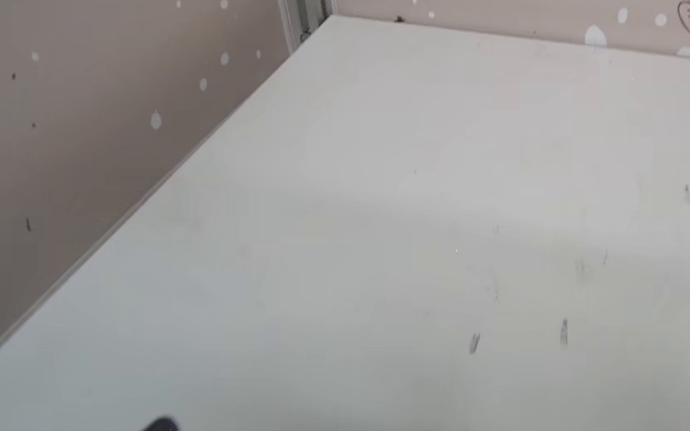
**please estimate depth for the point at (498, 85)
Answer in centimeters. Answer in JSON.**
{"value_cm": 37.9}

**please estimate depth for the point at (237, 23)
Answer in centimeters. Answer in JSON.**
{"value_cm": 47.4}

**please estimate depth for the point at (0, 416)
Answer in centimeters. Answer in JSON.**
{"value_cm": 26.7}

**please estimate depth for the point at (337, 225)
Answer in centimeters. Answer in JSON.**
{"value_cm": 30.9}

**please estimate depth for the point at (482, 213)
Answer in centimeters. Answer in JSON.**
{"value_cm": 29.8}

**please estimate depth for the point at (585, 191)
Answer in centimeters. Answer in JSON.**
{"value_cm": 29.7}

